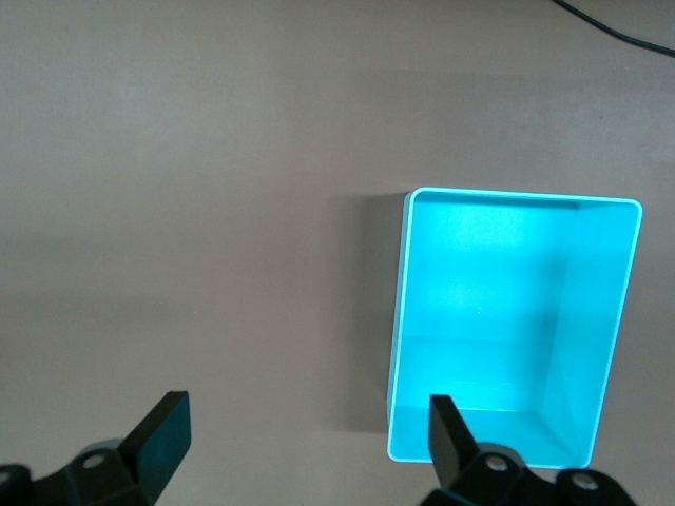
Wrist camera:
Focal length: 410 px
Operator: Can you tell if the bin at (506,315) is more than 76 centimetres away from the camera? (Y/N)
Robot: N.
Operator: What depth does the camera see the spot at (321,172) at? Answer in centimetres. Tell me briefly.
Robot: About 48.4 centimetres.
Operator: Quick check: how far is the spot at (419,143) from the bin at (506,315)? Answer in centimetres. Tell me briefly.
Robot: Best guess: 24.3 centimetres.
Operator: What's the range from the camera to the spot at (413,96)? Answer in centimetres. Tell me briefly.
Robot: Around 46.7 centimetres.
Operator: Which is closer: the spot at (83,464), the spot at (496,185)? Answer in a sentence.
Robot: That's the spot at (83,464).
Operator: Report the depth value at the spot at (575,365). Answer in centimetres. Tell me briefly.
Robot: About 48.3 centimetres.
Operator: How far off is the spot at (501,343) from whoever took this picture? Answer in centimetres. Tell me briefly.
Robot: Roughly 52.6 centimetres from the viewpoint.
